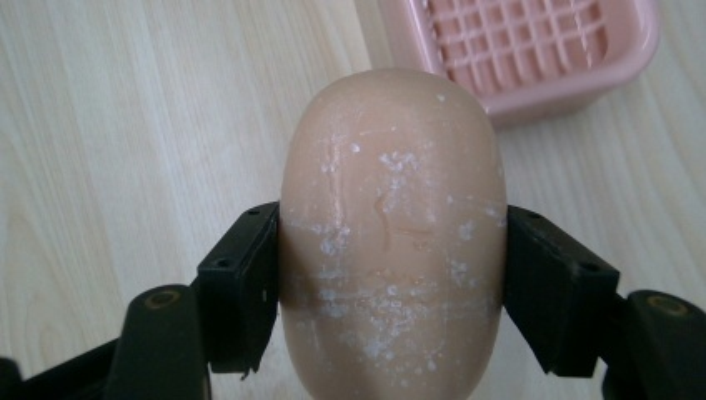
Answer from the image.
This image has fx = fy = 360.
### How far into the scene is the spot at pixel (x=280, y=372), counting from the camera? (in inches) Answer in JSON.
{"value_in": 6.1}

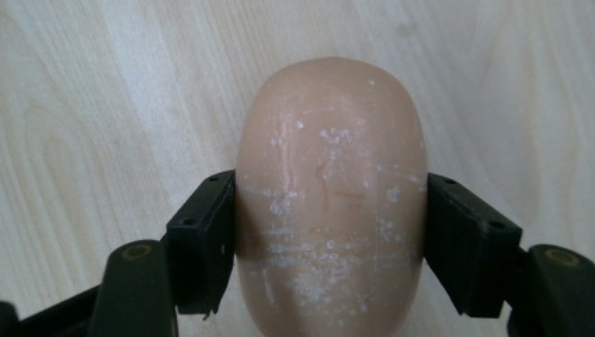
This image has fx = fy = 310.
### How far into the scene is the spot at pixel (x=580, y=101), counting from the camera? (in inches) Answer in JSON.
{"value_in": 4.7}

